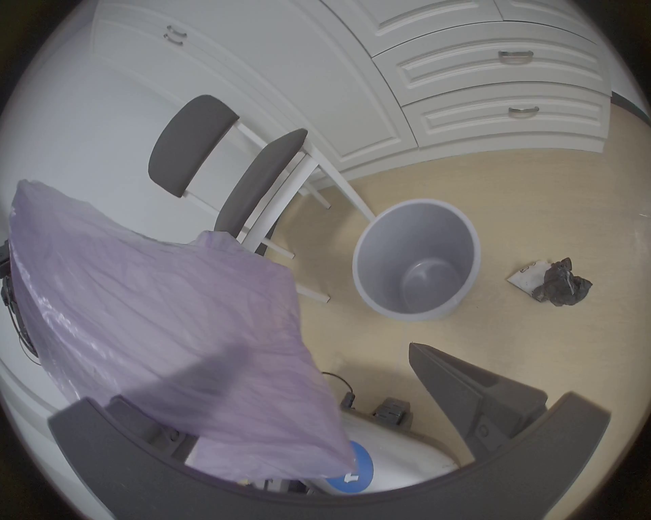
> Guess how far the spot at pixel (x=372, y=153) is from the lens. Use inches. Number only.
26.2
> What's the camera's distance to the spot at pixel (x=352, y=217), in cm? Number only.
76.4
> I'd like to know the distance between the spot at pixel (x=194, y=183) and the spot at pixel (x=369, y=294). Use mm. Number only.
1139
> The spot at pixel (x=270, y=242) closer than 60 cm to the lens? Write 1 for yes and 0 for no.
0
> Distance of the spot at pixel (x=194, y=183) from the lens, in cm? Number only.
84.3
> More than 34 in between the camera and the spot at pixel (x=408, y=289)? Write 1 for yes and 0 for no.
0
